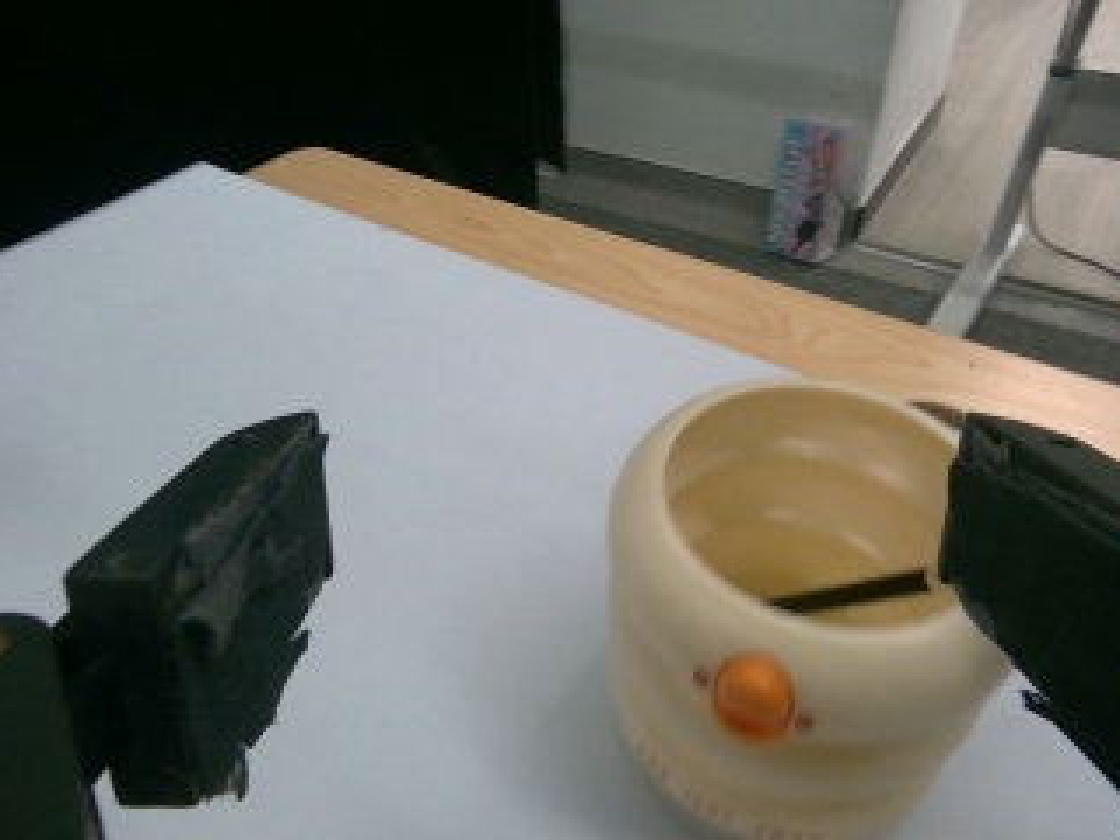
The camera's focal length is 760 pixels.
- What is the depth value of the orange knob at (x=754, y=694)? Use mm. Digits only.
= 155
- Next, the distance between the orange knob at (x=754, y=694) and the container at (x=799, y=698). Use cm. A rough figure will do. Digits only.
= 1
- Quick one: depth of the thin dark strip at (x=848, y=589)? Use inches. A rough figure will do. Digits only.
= 9
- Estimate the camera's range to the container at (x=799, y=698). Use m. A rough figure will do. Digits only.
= 0.15
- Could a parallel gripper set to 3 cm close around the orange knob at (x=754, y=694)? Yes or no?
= yes
